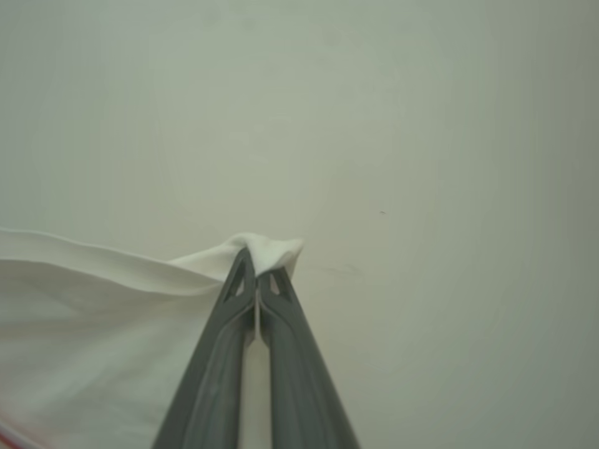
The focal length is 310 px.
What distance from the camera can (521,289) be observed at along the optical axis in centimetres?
51.6

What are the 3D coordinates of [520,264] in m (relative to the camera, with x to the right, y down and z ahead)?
(0.366, 0.068, 0.531)

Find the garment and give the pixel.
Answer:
[269,249]

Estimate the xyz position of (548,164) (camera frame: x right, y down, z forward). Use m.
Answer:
(0.410, -0.099, 0.540)

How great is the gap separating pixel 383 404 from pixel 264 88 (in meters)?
0.570

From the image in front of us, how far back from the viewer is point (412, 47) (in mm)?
599

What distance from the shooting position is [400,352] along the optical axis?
1.599ft

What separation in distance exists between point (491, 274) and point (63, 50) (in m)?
0.849

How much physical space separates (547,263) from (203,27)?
2.397ft

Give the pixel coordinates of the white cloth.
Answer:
[57, 325]

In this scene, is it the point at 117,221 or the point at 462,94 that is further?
the point at 462,94

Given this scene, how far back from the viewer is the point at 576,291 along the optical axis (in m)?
0.508

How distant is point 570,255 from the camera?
52.0 centimetres

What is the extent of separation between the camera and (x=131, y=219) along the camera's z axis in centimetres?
48.8

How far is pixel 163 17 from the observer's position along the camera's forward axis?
0.554 m

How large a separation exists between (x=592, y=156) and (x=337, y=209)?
1.327ft

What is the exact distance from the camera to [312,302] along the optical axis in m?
0.494
